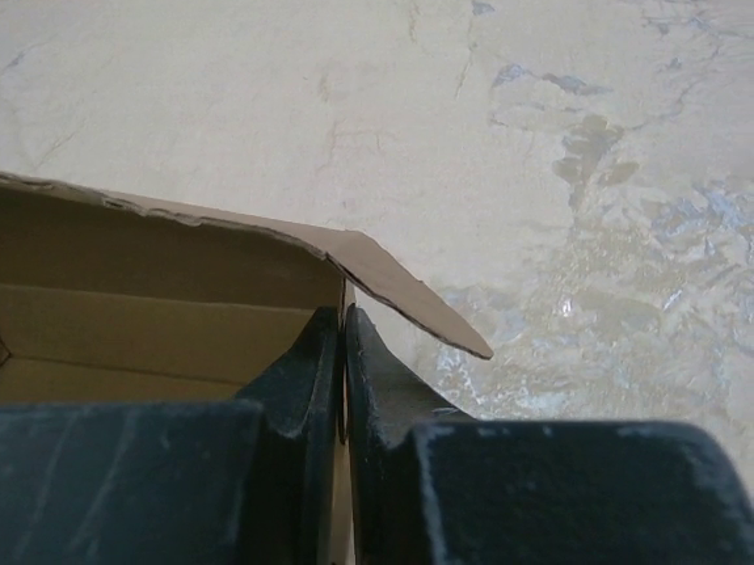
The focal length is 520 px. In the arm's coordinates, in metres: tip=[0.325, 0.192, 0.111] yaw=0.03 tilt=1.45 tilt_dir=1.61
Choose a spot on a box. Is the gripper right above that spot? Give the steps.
Box: pixel (62, 292)
Where the gripper would land: (356, 414)
Error right in the picture ≈ -0.114 m
Error up in the picture ≈ 0.033 m
Picture right, in the arm's axes = (cos(yaw), sin(yaw)) = (cos(0.03), sin(0.03)) = (1.000, 0.030)
Picture up, in the arm's axes = (-sin(yaw), cos(yaw)) = (-0.030, 1.000)
Move = error right × picture right + error up × picture up = -0.114 × (1.000, 0.030) + 0.033 × (-0.030, 1.000) = (-0.115, 0.030) m
Goal = tip + move = (0.325, 0.192) + (-0.115, 0.030) = (0.210, 0.222) m
Distance to move = √((-0.115)² + 0.030²) = 0.119 m
Lined up (within 0.02 m)? 0.119 ≥ 0.02, so no
